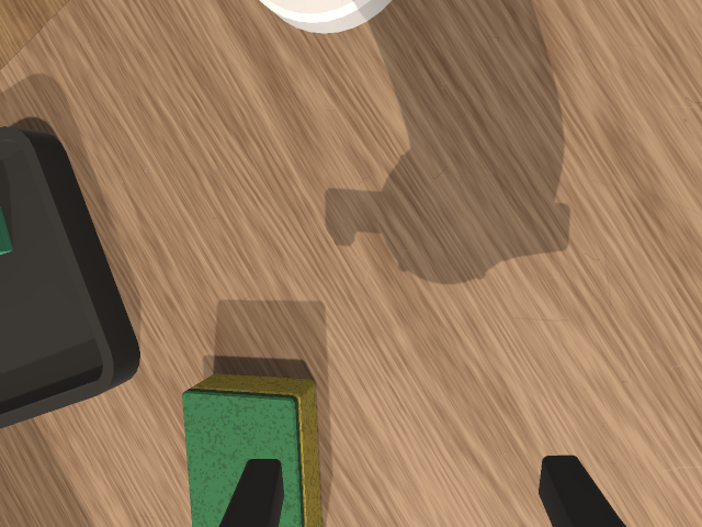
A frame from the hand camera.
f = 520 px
Query: Please report the distance between the lens and the sponge at 246,432.
Result: 27.2 cm
Query: Please report the distance between the lens and the point at 410,525.
Result: 28.6 cm
Query: Please report the distance between the lens and the point at 535,254.
Result: 25.3 cm
Query: Please report the distance between the lens and the point at 349,286.
Result: 28.1 cm
Query: Quick one: lateral offset from the jaws to the sponge at 246,432?
Result: left: 7.2 cm
